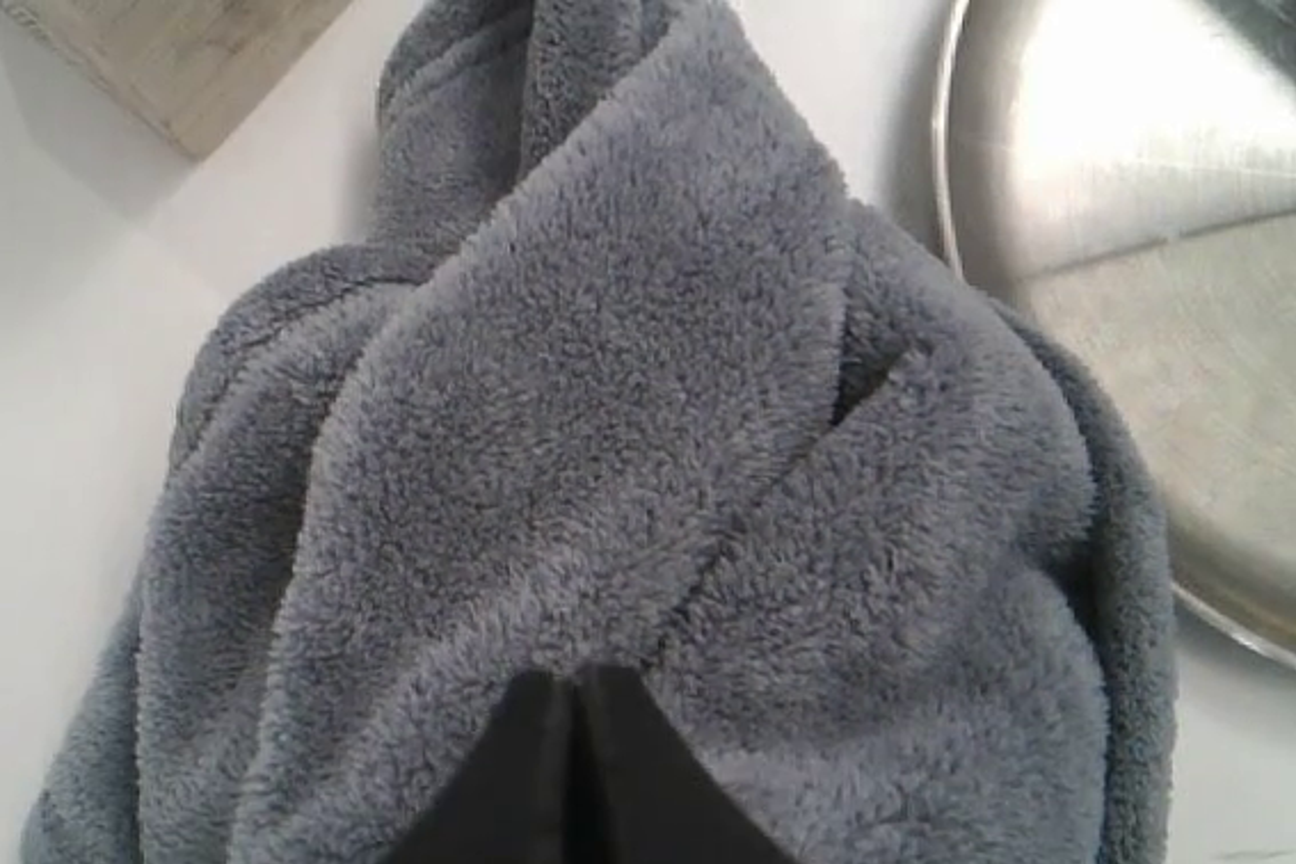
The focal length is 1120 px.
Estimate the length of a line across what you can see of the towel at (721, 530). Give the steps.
Real span ≈ 19.7 cm
Edge pixels: (165, 479), (1166, 571)
Span in the image = √((1166 - 165)² + (571 - 479)²) = 1005 px
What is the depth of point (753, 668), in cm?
18.4
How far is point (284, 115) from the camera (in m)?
0.291
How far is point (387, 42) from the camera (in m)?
0.296
